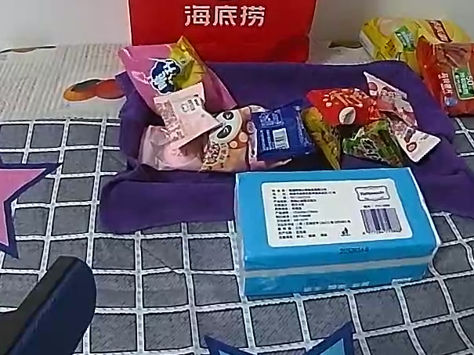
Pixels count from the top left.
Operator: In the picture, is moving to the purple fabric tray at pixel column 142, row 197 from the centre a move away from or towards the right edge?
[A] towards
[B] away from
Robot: B
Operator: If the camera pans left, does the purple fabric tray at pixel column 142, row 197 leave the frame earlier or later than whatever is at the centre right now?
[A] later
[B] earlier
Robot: A
